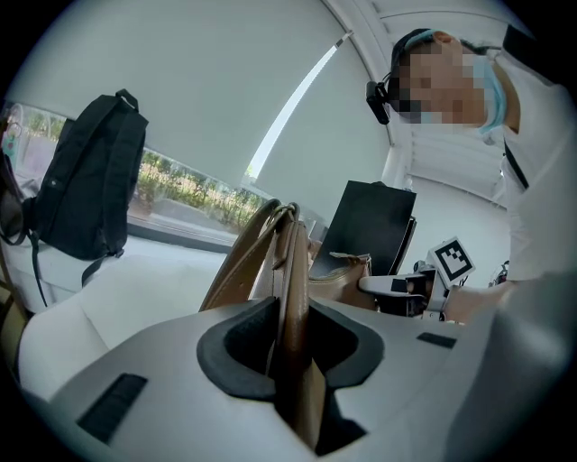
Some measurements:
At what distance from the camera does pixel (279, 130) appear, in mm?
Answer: 598 mm
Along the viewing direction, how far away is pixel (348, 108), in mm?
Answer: 843 mm
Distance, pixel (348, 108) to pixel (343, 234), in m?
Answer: 1.06 m
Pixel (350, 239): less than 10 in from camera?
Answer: no
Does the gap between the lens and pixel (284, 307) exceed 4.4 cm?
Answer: yes
